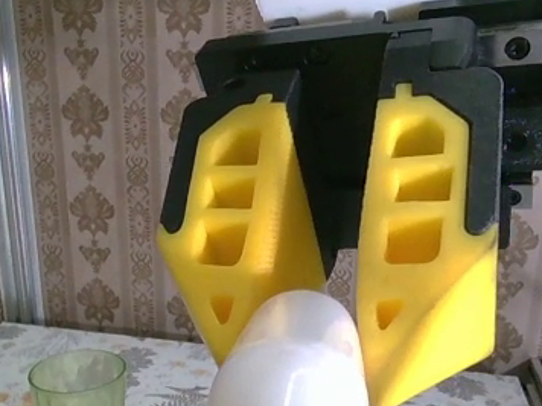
**Not the pixel distance, the real one: how far is pixel (469, 329) from pixel (160, 402) in cm? No need to be exact. Just the number.**
59

**Is the camera more than 20 centimetres away from pixel (265, 210)? Answer yes or no.**
No.

**How far is pixel (411, 193) located from pixel (276, 99) in cm? No need to be exact. Just the number.**
4

